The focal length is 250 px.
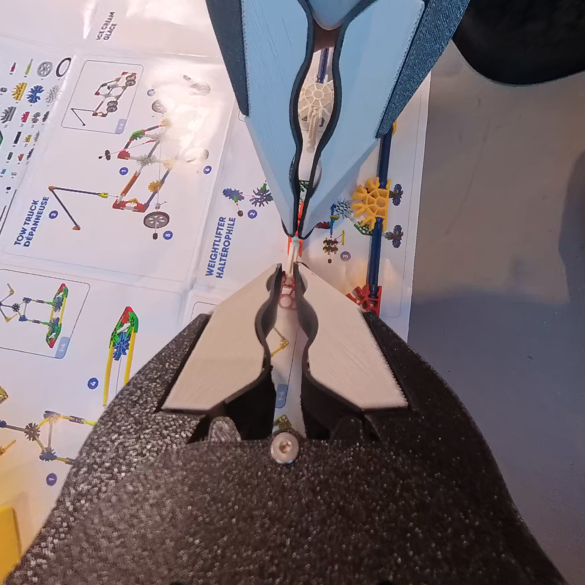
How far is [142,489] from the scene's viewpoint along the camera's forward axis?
4.6cm

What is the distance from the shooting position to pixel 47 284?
171 millimetres

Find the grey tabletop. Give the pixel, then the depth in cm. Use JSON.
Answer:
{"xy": [506, 285], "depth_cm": 15.7}

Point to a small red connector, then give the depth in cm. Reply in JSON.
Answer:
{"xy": [286, 296], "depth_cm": 16.1}

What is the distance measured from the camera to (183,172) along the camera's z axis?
0.184m

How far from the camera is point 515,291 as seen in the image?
15.6 cm

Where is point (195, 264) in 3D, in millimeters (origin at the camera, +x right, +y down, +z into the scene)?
(-67, -19, 169)

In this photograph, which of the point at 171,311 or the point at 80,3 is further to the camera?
the point at 80,3

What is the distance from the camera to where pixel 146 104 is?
0.643ft

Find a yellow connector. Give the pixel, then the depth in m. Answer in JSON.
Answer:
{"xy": [372, 201], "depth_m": 0.168}

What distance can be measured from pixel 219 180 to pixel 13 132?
0.573ft

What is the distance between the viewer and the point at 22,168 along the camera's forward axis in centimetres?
19.0

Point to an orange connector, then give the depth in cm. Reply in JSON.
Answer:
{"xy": [300, 247], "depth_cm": 16.5}

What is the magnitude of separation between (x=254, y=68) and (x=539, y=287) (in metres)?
0.200

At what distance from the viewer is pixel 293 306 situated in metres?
0.160

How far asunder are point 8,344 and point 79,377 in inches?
2.22

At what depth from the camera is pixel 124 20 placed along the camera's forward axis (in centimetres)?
21.1

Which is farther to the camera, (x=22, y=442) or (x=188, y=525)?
(x=22, y=442)

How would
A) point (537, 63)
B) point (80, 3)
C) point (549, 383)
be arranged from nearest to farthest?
point (549, 383) → point (537, 63) → point (80, 3)

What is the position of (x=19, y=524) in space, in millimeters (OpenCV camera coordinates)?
(-158, 135, 143)

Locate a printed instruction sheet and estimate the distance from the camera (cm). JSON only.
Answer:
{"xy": [126, 196], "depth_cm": 18.2}

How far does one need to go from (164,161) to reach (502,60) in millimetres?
256
